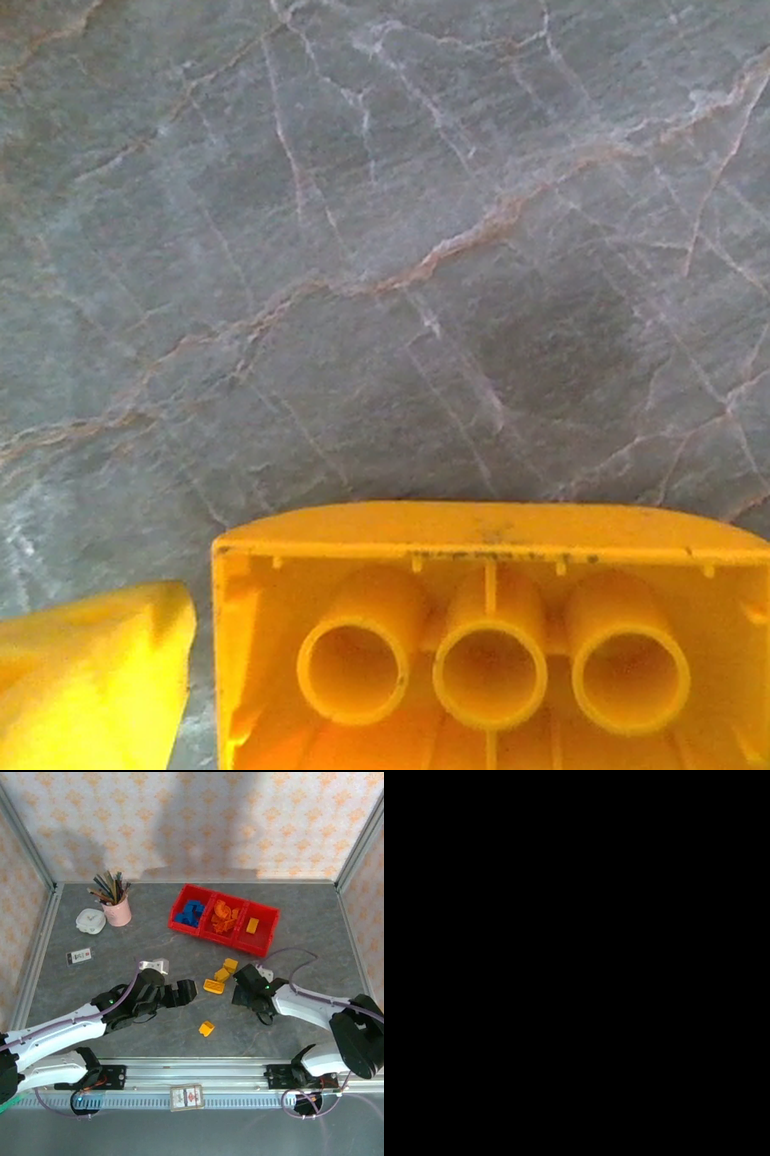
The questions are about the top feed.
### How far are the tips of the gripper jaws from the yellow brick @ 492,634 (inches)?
0.5 inches.

